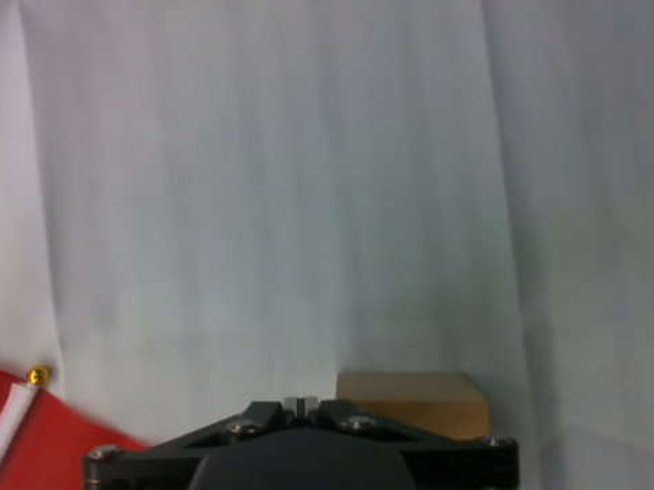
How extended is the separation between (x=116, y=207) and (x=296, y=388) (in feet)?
0.400

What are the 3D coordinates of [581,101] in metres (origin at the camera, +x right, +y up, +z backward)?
(0.119, 0.068, -0.293)

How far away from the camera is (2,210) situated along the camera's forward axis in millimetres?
292

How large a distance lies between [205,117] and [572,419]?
0.223 metres

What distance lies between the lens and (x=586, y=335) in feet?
0.953

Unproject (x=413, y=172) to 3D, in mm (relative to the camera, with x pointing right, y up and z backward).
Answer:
(41, 35, -293)

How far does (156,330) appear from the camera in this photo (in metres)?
0.292

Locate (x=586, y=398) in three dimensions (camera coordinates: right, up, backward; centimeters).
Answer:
(12.0, -7.1, -29.0)

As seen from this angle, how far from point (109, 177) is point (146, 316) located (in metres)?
0.069

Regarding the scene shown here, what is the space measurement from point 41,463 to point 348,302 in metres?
0.163

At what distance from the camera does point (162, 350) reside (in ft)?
0.956

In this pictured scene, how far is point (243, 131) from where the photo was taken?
0.294m

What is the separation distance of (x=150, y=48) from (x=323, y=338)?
16.2 cm

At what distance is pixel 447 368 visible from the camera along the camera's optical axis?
29.0 centimetres

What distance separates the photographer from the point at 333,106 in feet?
0.965

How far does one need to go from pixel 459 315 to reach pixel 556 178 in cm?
7.8

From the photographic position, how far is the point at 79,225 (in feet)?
0.961

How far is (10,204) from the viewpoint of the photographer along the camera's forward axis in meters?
0.292
